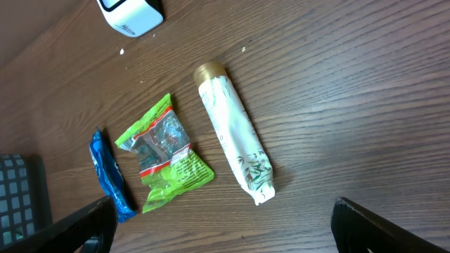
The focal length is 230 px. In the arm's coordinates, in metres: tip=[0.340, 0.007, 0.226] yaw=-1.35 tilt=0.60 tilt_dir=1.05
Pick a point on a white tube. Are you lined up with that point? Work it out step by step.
White tube: pixel (247, 158)
Going straight down, the gripper lands at: (302, 145)
Gap right in the picture ≈ -0.064 m
Gap up in the picture ≈ -0.016 m
Picture right, in the arm's axes = (cos(yaw), sin(yaw)) = (cos(-1.35), sin(-1.35)) = (0.219, -0.976)
Picture up, in the arm's axes = (-sin(yaw), cos(yaw)) = (0.976, 0.219)
Move = gap right · picture right + gap up · picture up = -0.064 · (0.219, -0.976) + (-0.016) · (0.976, 0.219) = (-0.030, 0.059) m
New position = tip + move = (0.340, 0.007) + (-0.030, 0.059) = (0.310, 0.066) m
Distance to move = √((-0.030)² + 0.059²) = 0.066 m
Lined up (within 0.02 m)? 0.066 ≥ 0.02, so no
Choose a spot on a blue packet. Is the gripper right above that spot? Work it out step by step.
Blue packet: pixel (108, 173)
Going straight down, the gripper lands at: (302, 145)
Gap right in the picture ≈ -0.365 m
Gap up in the picture ≈ -0.076 m
Picture right, in the arm's axes = (cos(yaw), sin(yaw)) = (cos(-1.35), sin(-1.35)) = (0.219, -0.976)
Picture up, in the arm's axes = (-sin(yaw), cos(yaw)) = (0.976, 0.219)
Move = gap right · picture right + gap up · picture up = -0.365 · (0.219, -0.976) + (-0.076) · (0.976, 0.219) = (-0.154, 0.340) m
New position = tip + move = (0.340, 0.007) + (-0.154, 0.340) = (0.186, 0.347) m
Distance to move = √((-0.154)² + 0.340²) = 0.373 m
Lined up (within 0.02 m)? 0.373 ≥ 0.02, so no
